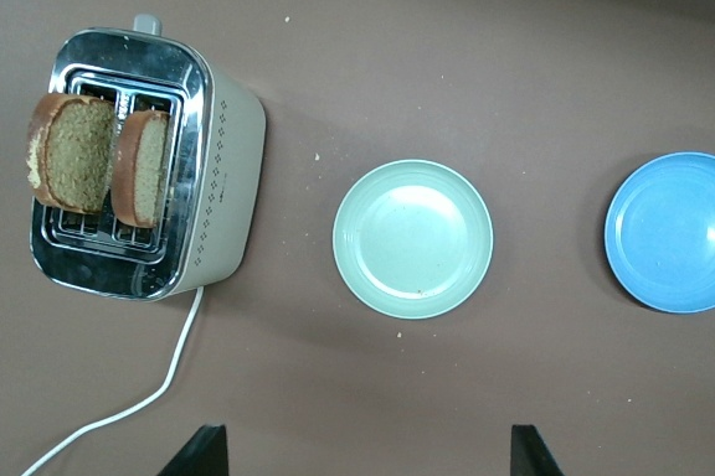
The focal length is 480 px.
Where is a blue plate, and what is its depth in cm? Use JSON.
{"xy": [685, 229], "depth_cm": 60.4}
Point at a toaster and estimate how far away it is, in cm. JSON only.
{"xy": [137, 68], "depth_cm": 43.5}
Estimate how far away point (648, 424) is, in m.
0.631
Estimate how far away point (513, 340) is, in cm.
62.9
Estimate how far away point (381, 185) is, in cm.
60.5
